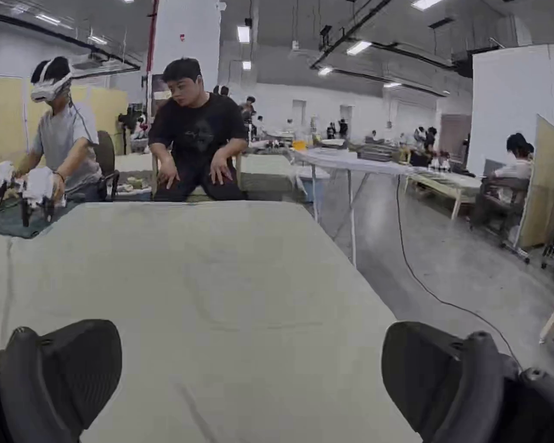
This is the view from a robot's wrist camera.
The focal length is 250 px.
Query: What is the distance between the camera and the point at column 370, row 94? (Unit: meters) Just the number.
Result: 8.552
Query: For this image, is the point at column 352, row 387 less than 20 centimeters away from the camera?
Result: no
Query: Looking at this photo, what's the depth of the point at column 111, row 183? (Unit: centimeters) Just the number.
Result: 126.4
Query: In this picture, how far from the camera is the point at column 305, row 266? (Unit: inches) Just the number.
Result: 24.2
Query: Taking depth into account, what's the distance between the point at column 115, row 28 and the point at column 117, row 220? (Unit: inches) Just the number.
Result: 393.1
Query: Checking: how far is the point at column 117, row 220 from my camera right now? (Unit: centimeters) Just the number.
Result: 76.1
